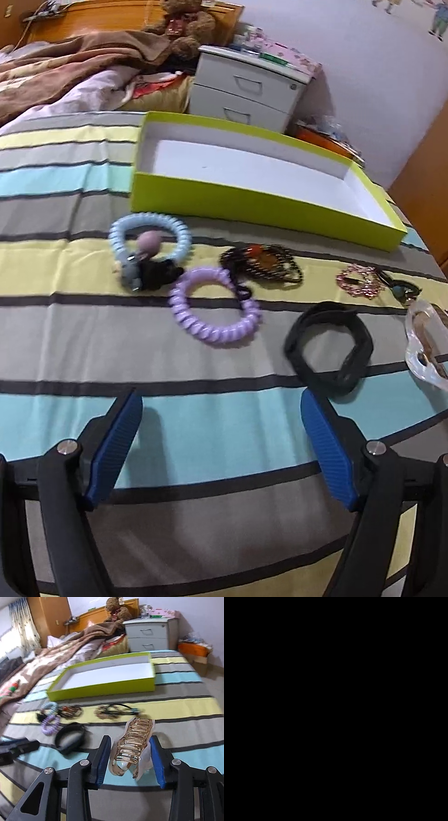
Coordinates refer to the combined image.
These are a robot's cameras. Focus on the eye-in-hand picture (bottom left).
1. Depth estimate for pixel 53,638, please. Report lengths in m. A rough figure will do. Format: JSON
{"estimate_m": 1.69}
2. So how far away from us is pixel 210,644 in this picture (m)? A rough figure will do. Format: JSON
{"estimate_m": 0.85}
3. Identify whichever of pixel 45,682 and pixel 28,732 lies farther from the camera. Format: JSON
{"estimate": "pixel 45,682"}
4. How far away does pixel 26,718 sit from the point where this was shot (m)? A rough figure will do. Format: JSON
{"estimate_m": 0.30}
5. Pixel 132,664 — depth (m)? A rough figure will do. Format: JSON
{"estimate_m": 0.35}
